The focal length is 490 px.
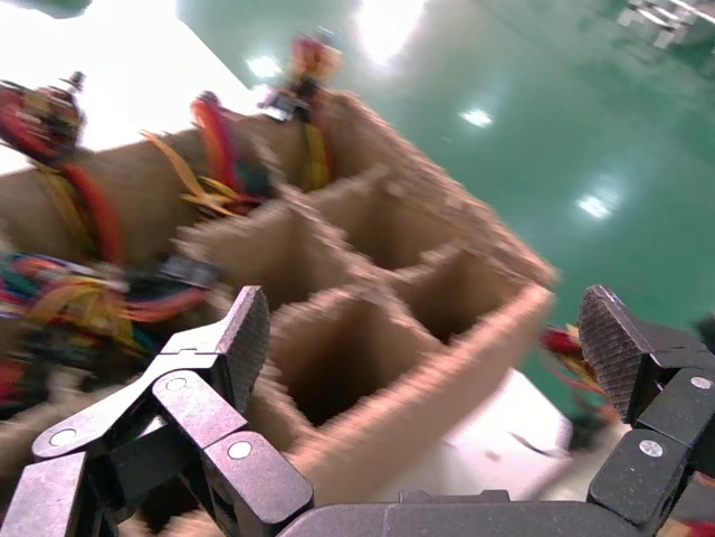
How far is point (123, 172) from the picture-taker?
0.36 m

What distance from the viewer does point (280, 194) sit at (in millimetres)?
395

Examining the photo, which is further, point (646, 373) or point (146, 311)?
point (146, 311)

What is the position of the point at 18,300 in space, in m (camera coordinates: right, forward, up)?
(-0.183, 0.274, -0.017)

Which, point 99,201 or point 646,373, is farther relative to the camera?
point 99,201

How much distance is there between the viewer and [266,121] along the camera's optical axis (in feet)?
1.36

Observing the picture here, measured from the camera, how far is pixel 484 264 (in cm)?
37.3

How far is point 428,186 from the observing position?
395mm

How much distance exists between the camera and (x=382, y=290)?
34.5 cm

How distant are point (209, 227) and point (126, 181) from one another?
80 millimetres

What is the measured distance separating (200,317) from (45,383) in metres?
0.09

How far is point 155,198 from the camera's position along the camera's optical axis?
393 mm

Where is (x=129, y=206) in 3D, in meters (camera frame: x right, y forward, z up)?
(-0.174, 0.383, 0.047)

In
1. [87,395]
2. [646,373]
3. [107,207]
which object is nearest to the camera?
[646,373]

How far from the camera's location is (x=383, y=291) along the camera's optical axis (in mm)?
344

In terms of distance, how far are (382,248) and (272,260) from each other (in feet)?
0.37

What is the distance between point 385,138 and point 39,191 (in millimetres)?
256

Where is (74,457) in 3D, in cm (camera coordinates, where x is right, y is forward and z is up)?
(-4.7, 8.3, -3.1)

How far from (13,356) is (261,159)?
22.0 centimetres

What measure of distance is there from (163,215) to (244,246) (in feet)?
0.28

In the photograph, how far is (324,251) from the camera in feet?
1.26

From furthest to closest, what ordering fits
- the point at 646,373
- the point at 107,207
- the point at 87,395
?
the point at 107,207, the point at 87,395, the point at 646,373

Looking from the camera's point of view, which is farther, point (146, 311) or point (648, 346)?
point (146, 311)
